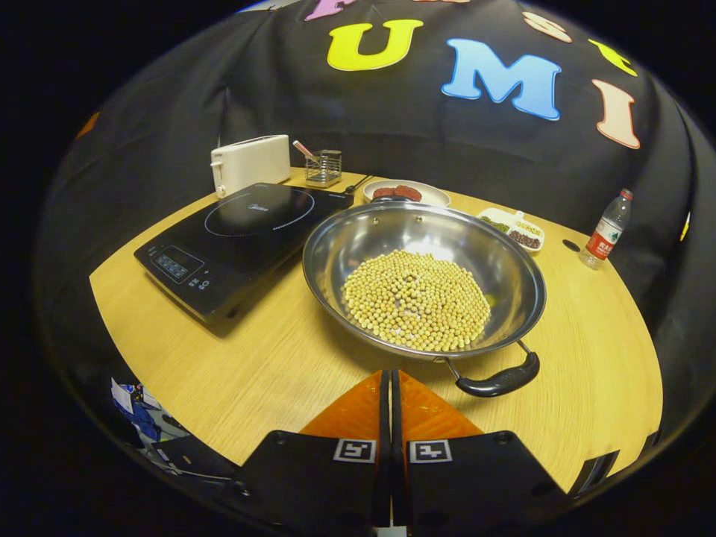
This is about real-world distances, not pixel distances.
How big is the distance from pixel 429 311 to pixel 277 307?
172 millimetres

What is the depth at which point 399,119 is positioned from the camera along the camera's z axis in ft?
1.915

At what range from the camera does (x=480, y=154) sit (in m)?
0.550

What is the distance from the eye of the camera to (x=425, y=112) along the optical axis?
539 mm

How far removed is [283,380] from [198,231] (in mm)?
276

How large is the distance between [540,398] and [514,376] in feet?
0.337

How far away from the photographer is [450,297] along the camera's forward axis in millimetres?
268

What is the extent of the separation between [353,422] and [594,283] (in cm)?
52.1

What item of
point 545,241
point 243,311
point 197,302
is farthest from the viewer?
point 545,241

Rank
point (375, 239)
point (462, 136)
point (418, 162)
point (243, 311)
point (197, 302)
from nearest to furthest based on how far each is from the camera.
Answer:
point (197, 302)
point (243, 311)
point (375, 239)
point (462, 136)
point (418, 162)

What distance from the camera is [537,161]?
1.557 ft

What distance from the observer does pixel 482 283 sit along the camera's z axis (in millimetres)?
281

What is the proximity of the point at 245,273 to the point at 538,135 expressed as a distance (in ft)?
2.526

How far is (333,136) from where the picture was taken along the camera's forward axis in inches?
27.38

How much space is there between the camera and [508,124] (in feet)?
1.483

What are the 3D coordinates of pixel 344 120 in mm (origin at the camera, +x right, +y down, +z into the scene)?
(-65, -547, 646)

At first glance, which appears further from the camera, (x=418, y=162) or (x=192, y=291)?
(x=418, y=162)

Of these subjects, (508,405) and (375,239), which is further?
(375,239)

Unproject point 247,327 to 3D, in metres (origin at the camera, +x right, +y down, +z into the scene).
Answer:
(-0.121, 0.071, 0.234)

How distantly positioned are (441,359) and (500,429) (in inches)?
4.46

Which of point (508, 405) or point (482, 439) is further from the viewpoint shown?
point (508, 405)

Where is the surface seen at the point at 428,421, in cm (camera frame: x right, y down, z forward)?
(2.8, 7.7, 8.2)

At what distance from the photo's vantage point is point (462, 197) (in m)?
0.616
